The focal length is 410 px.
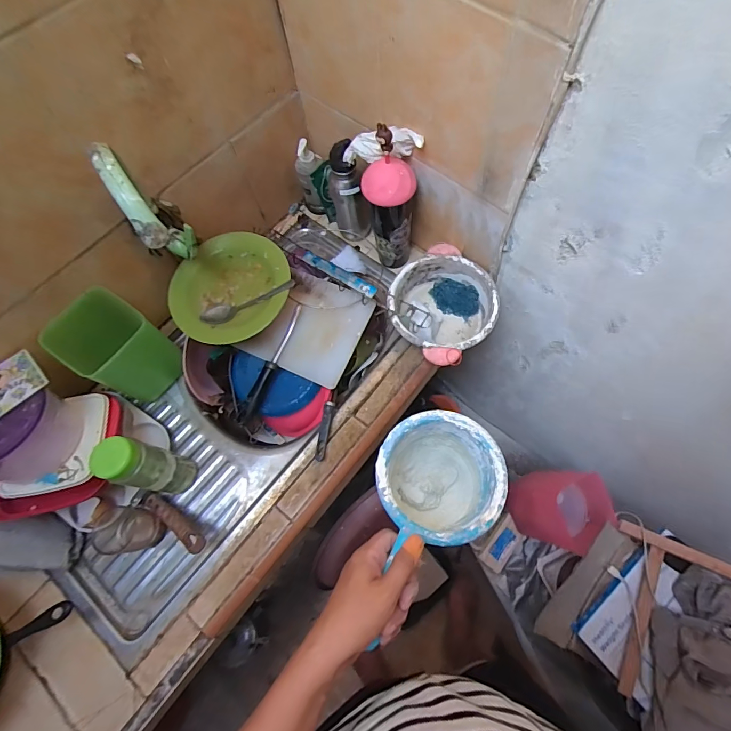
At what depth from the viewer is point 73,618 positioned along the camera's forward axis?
0.765 m

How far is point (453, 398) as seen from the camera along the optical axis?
4.822ft

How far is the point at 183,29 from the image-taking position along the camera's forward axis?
55.8 cm

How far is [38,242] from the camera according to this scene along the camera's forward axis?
0.653 m

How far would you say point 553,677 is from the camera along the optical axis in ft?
2.845

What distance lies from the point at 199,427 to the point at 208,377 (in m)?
0.102

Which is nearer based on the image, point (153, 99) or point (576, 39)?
point (576, 39)

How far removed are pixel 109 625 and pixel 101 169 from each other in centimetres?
74.2

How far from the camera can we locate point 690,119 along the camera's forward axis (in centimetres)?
37.3

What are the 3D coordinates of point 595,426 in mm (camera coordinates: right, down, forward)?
(565, 146, 977)

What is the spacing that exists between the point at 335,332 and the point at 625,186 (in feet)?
1.664

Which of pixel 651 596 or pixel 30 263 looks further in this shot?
pixel 651 596

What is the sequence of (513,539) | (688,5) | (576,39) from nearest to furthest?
(688,5) → (576,39) → (513,539)

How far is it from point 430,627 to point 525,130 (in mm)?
1360

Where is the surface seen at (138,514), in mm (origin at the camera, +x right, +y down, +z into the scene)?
(-400, 262, 762)

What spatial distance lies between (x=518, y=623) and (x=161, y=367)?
94.0 centimetres

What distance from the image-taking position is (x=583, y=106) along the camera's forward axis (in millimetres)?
430

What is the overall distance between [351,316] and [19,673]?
2.746 ft

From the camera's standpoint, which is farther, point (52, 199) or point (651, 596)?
point (651, 596)

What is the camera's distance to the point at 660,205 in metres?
0.456

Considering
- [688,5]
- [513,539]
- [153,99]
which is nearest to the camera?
[688,5]

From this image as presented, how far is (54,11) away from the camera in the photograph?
0.450 m

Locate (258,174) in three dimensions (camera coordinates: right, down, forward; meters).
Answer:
(-0.212, -0.384, 0.809)
